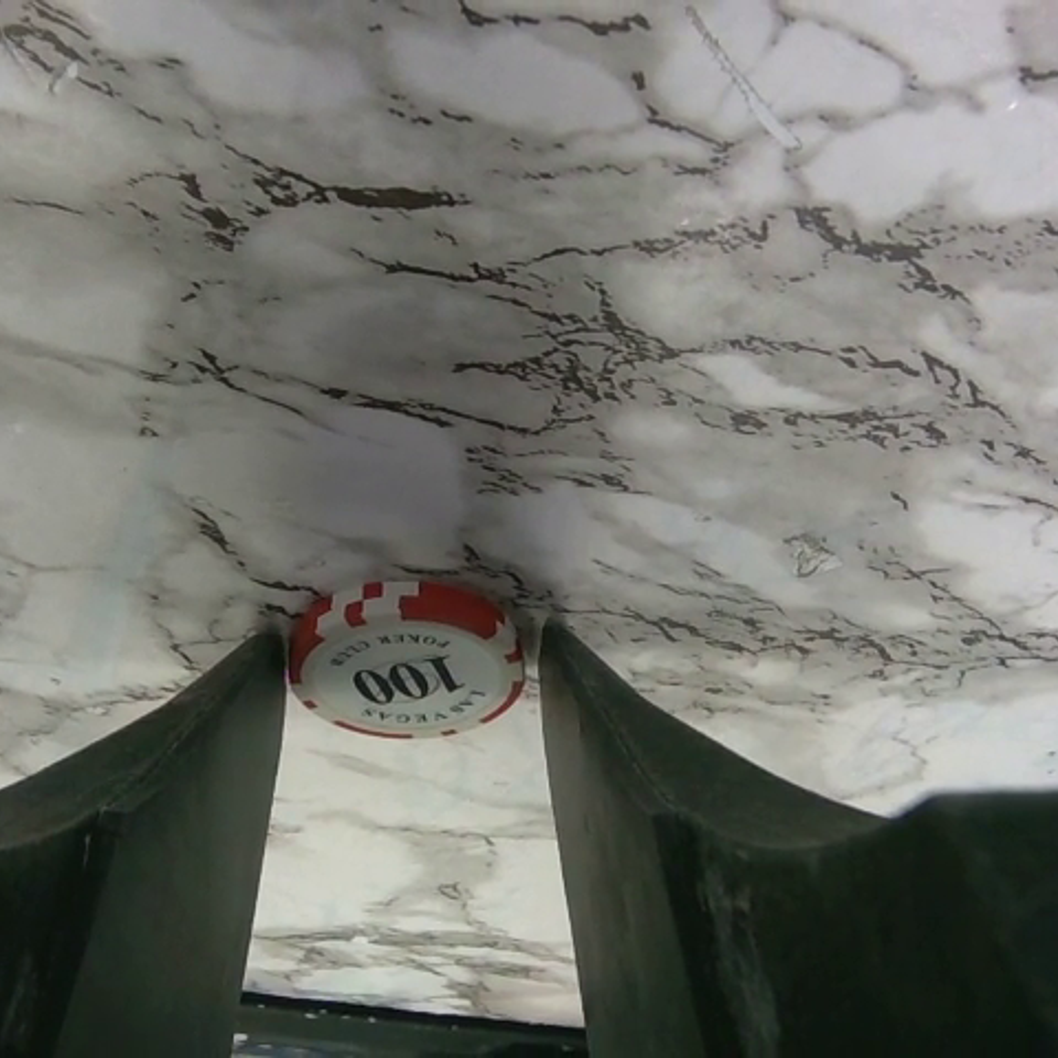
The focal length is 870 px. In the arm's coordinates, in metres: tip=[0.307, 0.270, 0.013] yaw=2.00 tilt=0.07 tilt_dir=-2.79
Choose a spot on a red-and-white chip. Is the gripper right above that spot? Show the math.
Red-and-white chip: at (393, 660)
Going straight down, the gripper lands at: (411, 647)
Error right in the picture ≈ -0.003 m
Error up in the picture ≈ 0.006 m
Picture right, in the arm's axes = (cos(yaw), sin(yaw)) = (cos(2.00), sin(2.00)) = (-0.416, 0.909)
Picture up, in the arm's axes = (-sin(yaw), cos(yaw)) = (-0.909, -0.416)
Move = error right * picture right + error up * picture up = -0.003 * (-0.416, 0.909) + 0.006 * (-0.909, -0.416) = (-0.004, -0.005) m
Goal = tip + move = (0.307, 0.270) + (-0.004, -0.005) = (0.303, 0.265) m
Length of the move = sqrt((-0.004)^2 + (-0.005)^2) = 0.006 m
Lined up (within 0.02 m)? 0.006 < 0.02, so yes
